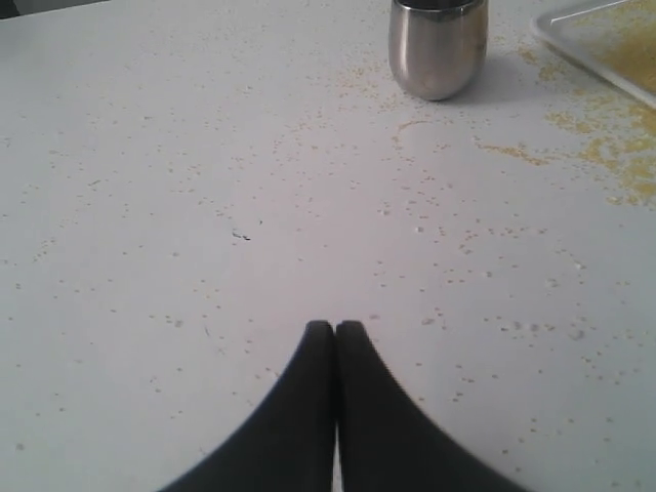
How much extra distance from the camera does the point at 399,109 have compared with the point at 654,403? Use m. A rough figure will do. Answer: ~0.18 metres
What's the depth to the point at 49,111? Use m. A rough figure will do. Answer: ~0.47 metres
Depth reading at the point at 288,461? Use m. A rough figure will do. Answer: ~0.06 metres
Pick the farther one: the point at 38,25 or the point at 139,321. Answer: the point at 38,25
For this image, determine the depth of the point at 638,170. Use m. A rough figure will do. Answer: ~0.32 metres
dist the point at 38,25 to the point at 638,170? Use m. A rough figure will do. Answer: ~0.66 metres
